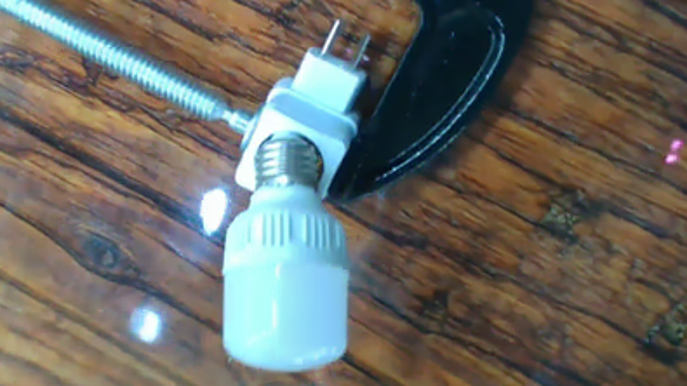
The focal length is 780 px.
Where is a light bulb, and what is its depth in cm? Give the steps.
Pixel: (284, 239)
Endpoints: (284, 371), (290, 134)
Span in pixels = sqrt((290 - 284)^2 + (371 - 134)^2) = 237 px
Physical span ≈ 9.3 cm
Depth = focal length * physical span / span in pixels = 780 * 9.3 / 237 = 30.6 cm
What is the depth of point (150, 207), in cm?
40.9
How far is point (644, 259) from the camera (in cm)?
35.9
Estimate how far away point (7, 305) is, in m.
0.457
